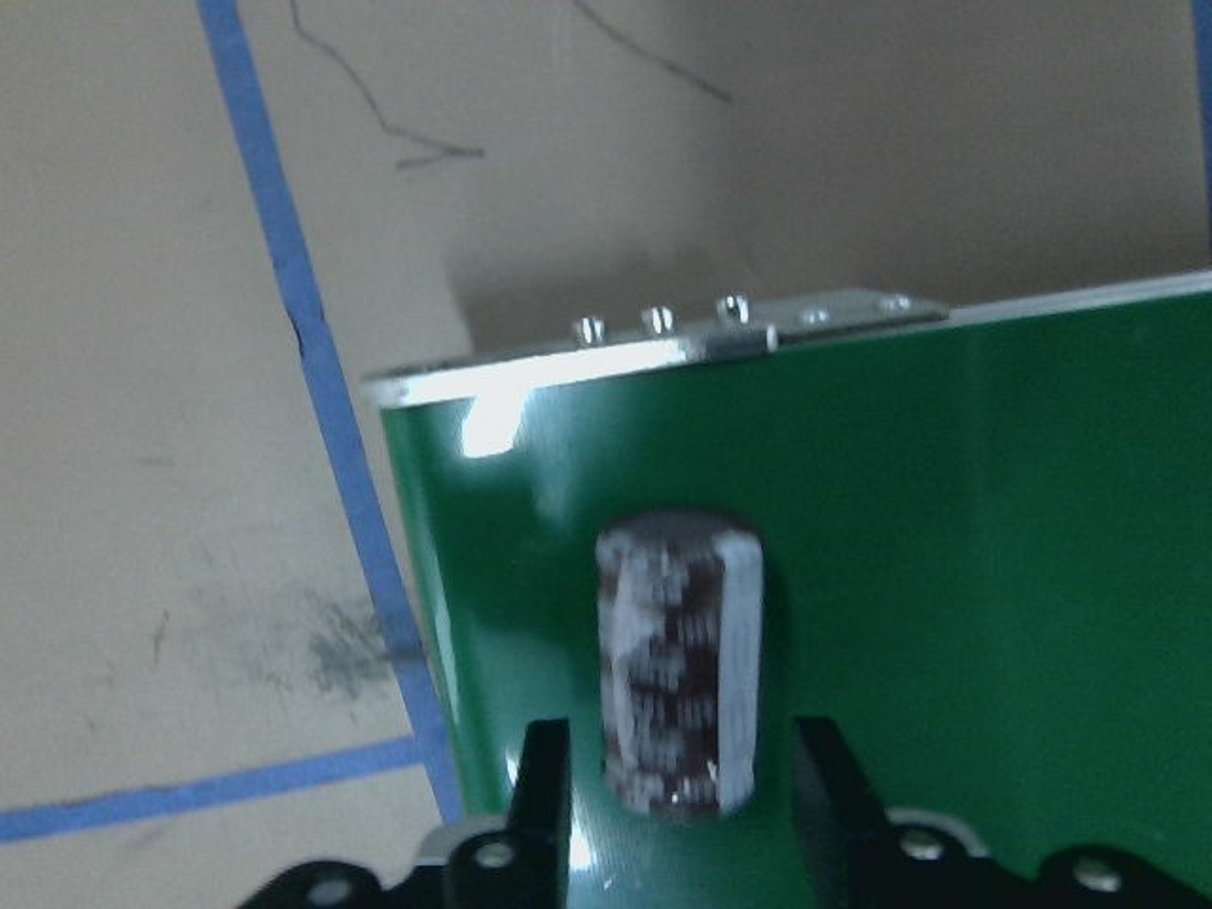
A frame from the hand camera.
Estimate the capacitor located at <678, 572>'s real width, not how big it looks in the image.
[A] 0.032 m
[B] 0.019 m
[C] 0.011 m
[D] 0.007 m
A
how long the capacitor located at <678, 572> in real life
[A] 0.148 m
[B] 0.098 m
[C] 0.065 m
C
